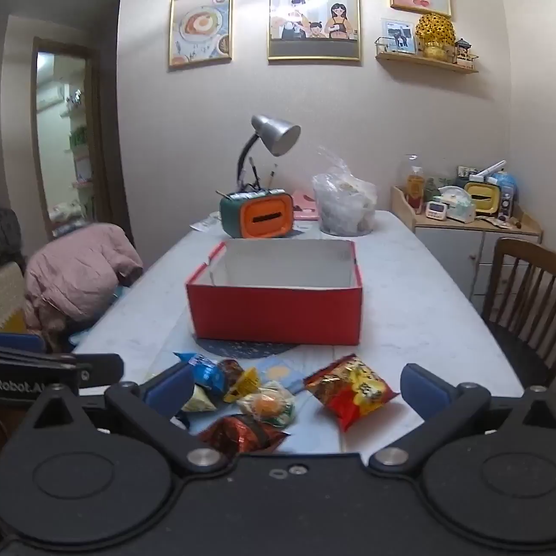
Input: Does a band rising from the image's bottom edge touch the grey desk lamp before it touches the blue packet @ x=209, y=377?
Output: No.
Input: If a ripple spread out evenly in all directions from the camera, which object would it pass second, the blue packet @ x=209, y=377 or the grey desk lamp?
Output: The grey desk lamp.
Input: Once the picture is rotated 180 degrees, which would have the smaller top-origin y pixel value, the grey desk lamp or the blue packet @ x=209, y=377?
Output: The blue packet.
